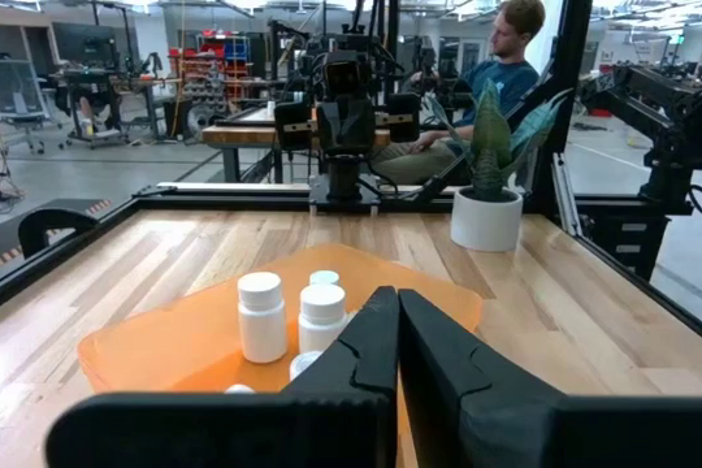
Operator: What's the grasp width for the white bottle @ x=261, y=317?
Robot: 4 centimeters
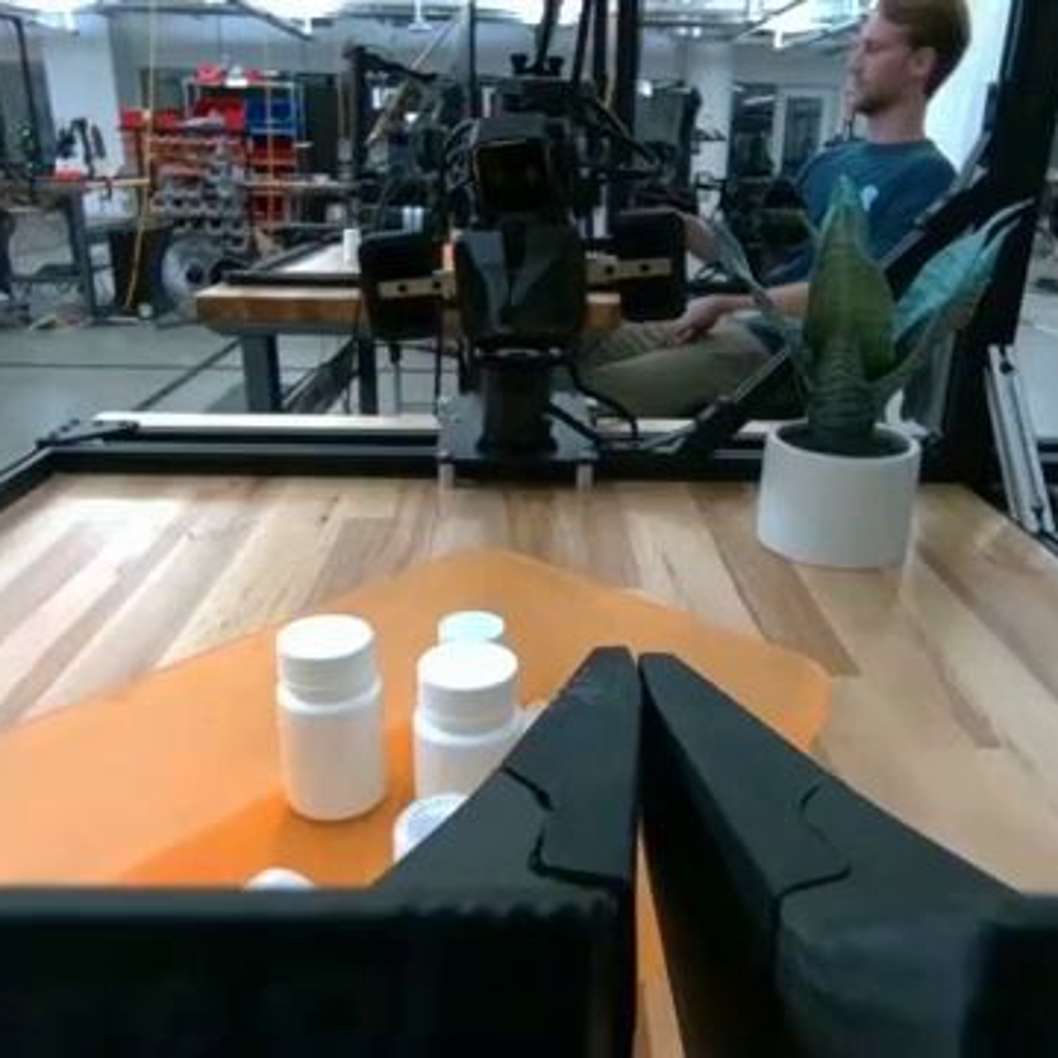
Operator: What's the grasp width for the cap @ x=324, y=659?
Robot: 4 centimeters
